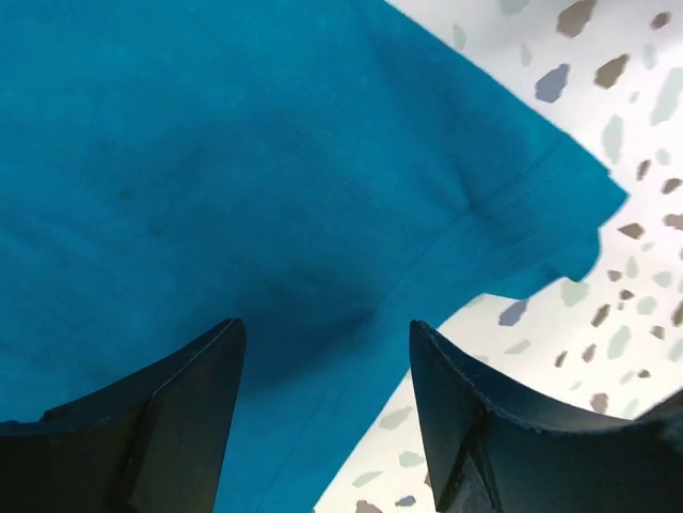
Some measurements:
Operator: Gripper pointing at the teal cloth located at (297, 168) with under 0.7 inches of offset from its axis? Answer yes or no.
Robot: no
